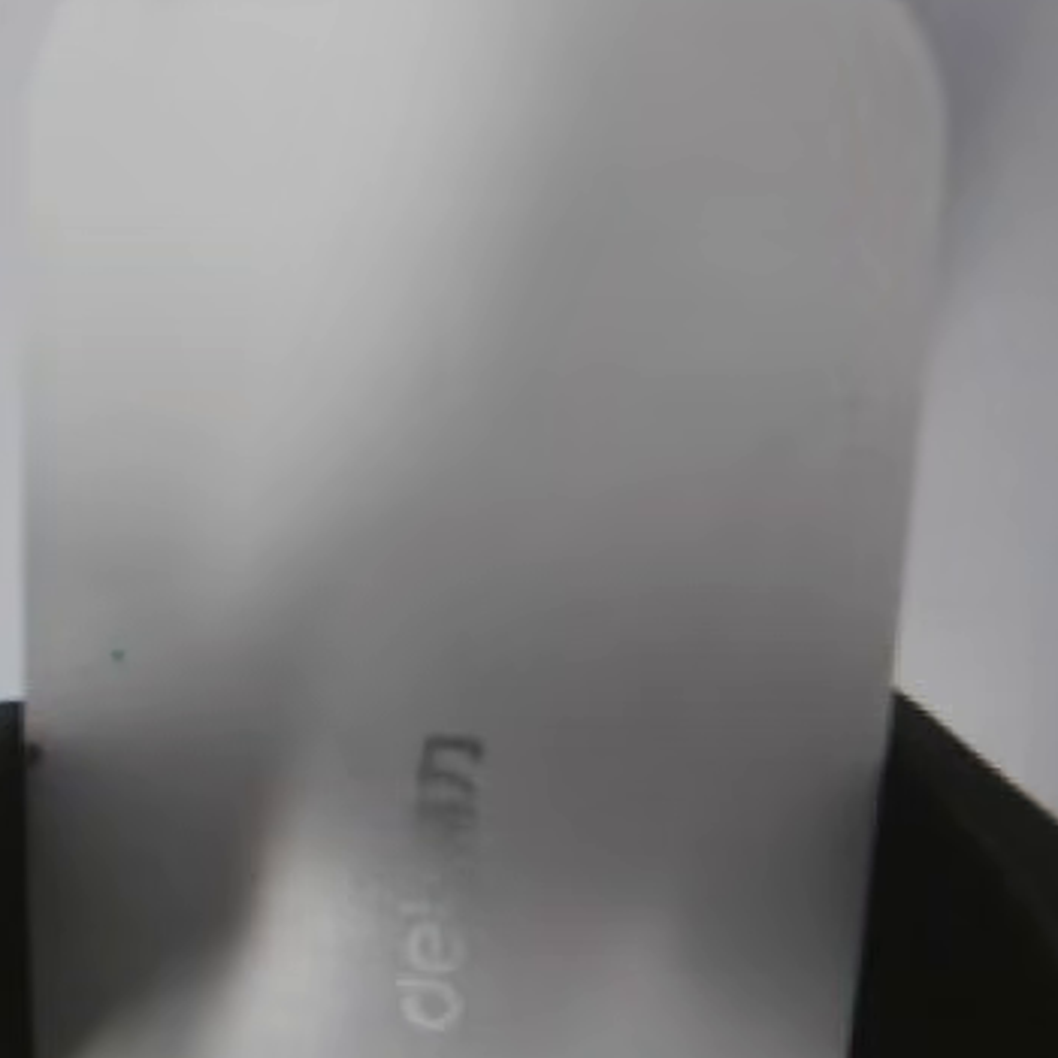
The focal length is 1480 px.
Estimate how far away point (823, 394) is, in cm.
9.8
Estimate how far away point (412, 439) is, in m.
0.099
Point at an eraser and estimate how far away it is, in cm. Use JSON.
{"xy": [460, 566], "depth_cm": 10.0}
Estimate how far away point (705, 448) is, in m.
0.098
